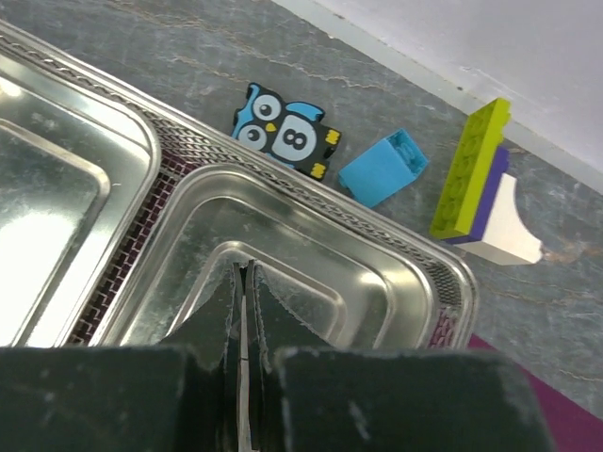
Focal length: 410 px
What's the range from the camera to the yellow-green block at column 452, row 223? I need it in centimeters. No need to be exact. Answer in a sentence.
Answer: From where the picture was taken, the yellow-green block at column 452, row 223 is about 26 centimeters away.
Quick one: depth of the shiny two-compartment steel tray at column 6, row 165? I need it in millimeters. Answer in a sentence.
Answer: Relative to the camera, the shiny two-compartment steel tray at column 6, row 165 sits at a depth of 254 millimeters.
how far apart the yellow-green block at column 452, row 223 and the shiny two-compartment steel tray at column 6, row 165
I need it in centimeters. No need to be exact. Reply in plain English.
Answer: Straight-line distance, the yellow-green block at column 452, row 223 to the shiny two-compartment steel tray at column 6, row 165: 29 centimeters.
